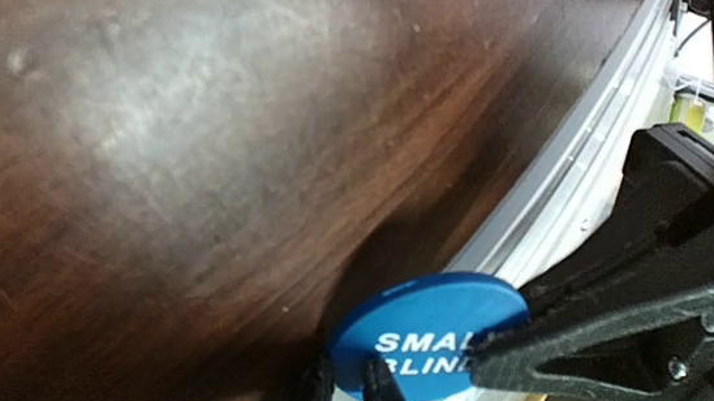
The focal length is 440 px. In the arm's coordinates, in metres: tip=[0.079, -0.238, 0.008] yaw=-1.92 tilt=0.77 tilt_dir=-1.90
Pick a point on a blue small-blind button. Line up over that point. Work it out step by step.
Blue small-blind button: at (430, 330)
Going straight down, the gripper lands at: (348, 376)
Offset right in the picture ≈ 0.014 m
Offset up in the picture ≈ 0.015 m
Picture right, in the arm's axes = (cos(yaw), sin(yaw)) = (cos(-1.92), sin(-1.92)) = (-0.342, -0.940)
Picture up, in the arm's axes = (-sin(yaw), cos(yaw)) = (0.940, -0.342)
Move = offset right * picture right + offset up * picture up = 0.014 * (-0.342, -0.940) + 0.015 * (0.940, -0.342) = (0.009, -0.018) m
Goal = tip + move = (0.079, -0.238) + (0.009, -0.018) = (0.088, -0.256) m
Length of the move = sqrt(0.009^2 + (-0.018)^2) = 0.02012 m
Already lined up (within 0.02 m)? 0.02012 >= 0.02, so no
